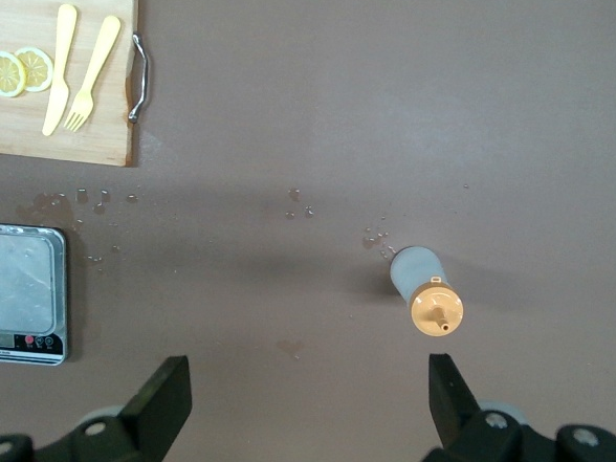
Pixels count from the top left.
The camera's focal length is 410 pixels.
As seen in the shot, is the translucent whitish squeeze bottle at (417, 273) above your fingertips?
yes
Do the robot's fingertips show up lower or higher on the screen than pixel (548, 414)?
higher
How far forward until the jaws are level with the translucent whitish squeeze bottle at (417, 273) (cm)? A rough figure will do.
30
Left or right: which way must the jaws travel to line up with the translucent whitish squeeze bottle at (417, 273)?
right
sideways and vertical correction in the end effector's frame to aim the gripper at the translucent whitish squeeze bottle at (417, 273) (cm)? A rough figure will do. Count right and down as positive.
11, 5
